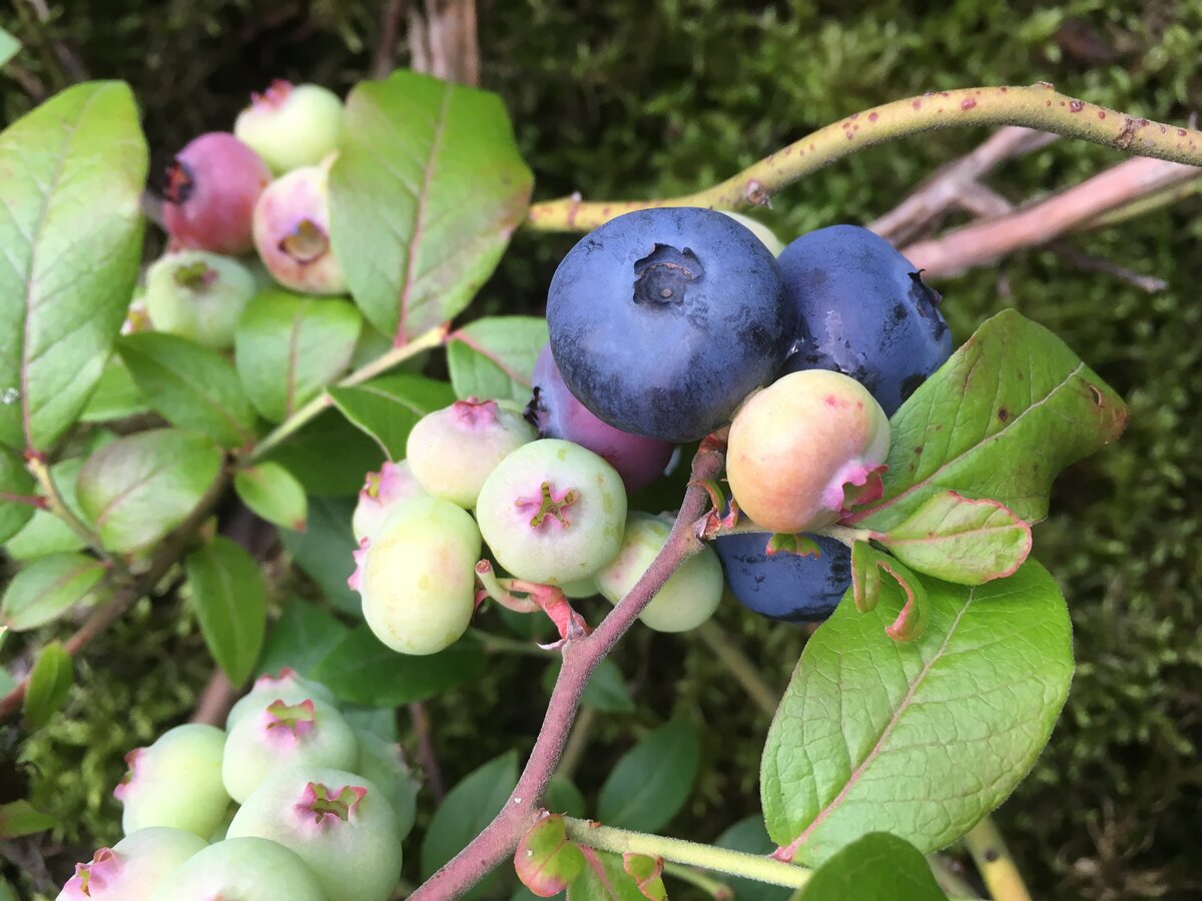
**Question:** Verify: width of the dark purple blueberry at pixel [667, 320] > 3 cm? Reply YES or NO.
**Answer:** NO

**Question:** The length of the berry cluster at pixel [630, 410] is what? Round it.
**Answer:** 4 cm

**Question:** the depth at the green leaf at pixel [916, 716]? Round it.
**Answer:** 9 cm

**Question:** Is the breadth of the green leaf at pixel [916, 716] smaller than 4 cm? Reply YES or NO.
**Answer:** YES

